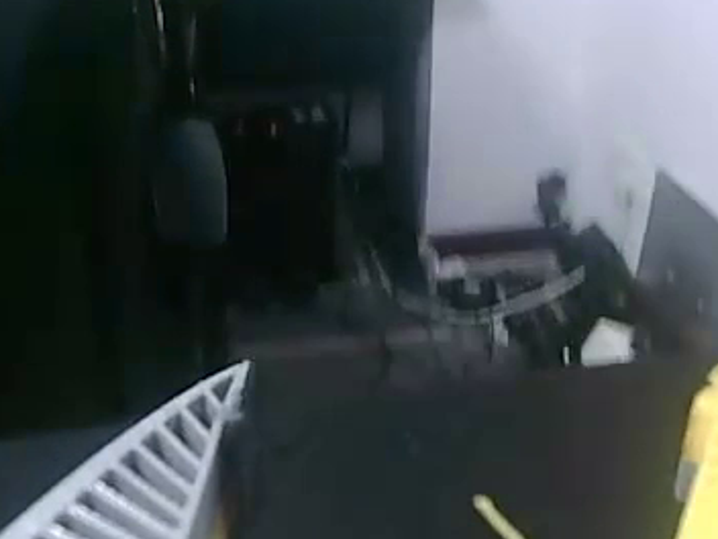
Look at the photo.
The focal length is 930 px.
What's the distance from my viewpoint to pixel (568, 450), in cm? It's about 40.6 cm away.
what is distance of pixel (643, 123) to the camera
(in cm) Somewhere near 138.3 cm.
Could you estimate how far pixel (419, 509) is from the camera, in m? Maybe 0.379 m.
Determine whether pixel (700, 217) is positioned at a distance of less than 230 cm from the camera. yes
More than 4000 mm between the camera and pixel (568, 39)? no
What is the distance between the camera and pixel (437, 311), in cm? It's roughly 156.6 cm from the lens.
